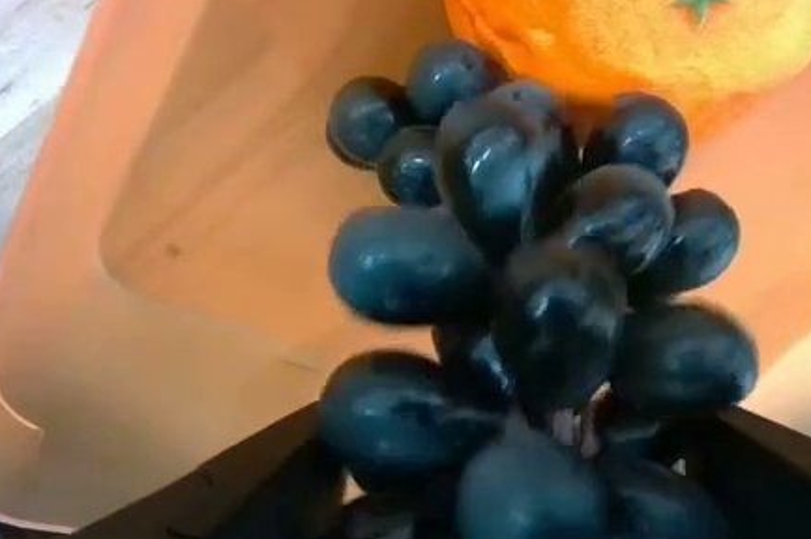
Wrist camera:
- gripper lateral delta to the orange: 1 cm to the right
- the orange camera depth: 10 cm
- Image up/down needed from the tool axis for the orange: up
